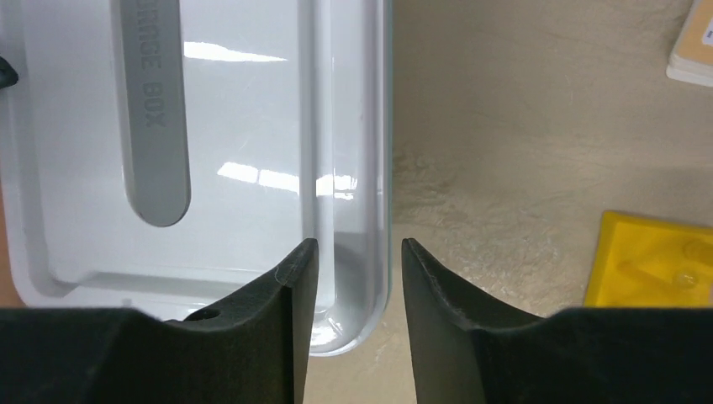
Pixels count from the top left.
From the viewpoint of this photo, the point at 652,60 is 0.266m away.
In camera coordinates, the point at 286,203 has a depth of 0.165m.
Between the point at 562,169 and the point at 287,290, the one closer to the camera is the point at 287,290.
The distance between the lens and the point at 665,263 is 0.266m.
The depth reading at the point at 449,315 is 0.073m.
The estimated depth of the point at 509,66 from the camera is 0.285m.
